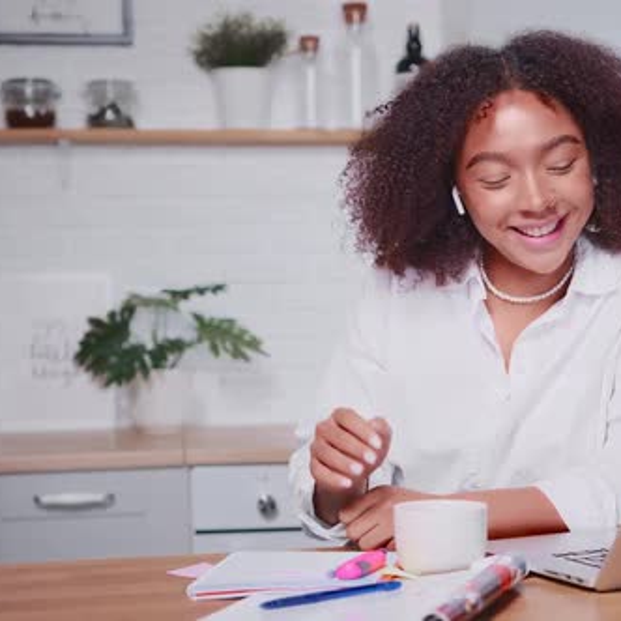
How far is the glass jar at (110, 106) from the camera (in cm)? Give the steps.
Opposite edges: (85, 99), (136, 99)
True span across the line of sight ≈ 13.0 cm
Span in the image = 136 - 85 = 51 px
Focal length ≈ 1310 px
Distance from the camera = focal length * true span / span in the image = 1310 * 13.0 / 51 = 333.9 cm
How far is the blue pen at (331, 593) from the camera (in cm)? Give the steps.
Opposite edges: (260, 606), (401, 583)
True span across the line of sight ≈ 12.9 cm
Span in the image = sqrt((401 - 260)^2 + (606 - 583)^2) = 143 px
Distance from the camera = focal length * true span / span in the image = 1310 * 12.9 / 143 = 118.2 cm
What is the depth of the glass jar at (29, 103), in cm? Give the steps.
Opposite edges: (0, 98), (59, 98)
True span across the line of sight ≈ 14.7 cm
Span in the image = 59 - 0 = 59 px
Distance from the camera = focal length * true span / span in the image = 1310 * 14.7 / 59 = 326.4 cm
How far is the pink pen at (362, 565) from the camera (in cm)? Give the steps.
Opposite edges: (332, 576), (387, 555)
True span across the line of sight ≈ 5.7 cm
Span in the image = sqrt((387 - 332)^2 + (576 - 555)^2) = 59 px
Distance from the camera = focal length * true span / span in the image = 1310 * 5.7 / 59 = 126.6 cm
